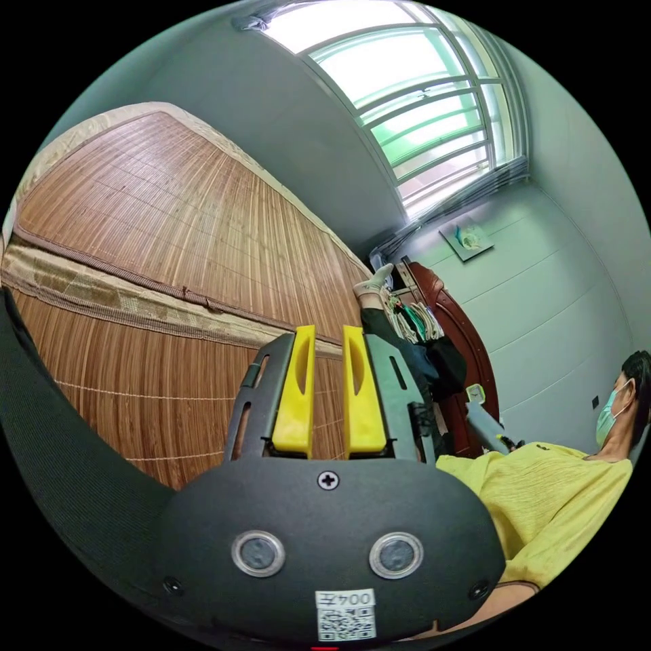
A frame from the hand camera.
Answer this for the image: pixel [451, 287] closer to the camera than pixel [176, 427]? Yes or no?
no
Answer this for the image: pixel [247, 495] closer to the camera than pixel [476, 335]? Yes or no?
yes
Answer this for the image: pixel [361, 277] closer to the camera than pixel [409, 240]? Yes or no?
yes
